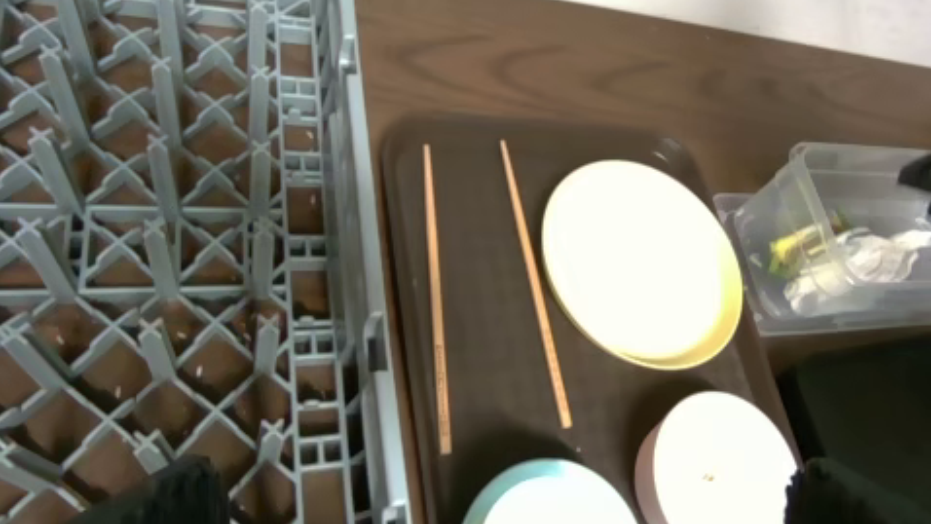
the brown tray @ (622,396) lateral displacement from the gripper axis ... right: 9.2cm
tool tip to the brown tray along axis ... 31.4cm
